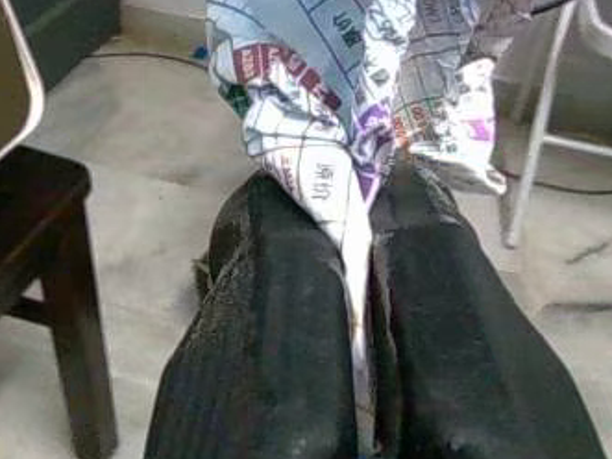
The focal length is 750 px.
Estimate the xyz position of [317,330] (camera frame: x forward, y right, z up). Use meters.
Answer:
(0.064, 0.001, -0.008)

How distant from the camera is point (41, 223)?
59.7cm

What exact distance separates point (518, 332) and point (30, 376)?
100.0 cm

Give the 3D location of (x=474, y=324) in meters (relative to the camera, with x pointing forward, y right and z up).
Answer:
(0.066, 0.014, -0.008)

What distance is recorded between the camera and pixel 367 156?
8.0 cm

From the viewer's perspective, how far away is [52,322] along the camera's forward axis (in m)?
0.748

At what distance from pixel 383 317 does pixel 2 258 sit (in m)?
0.549

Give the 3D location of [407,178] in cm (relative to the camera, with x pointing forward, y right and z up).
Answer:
(8.6, 1.1, 0.6)

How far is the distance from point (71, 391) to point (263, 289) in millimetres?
816

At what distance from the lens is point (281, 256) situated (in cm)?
6.9

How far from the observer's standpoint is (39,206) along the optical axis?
609 mm

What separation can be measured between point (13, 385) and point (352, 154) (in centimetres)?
98.6

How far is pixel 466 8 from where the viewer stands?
87 mm

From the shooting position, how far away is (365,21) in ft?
0.266

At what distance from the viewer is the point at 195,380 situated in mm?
63

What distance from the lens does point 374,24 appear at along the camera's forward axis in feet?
0.263
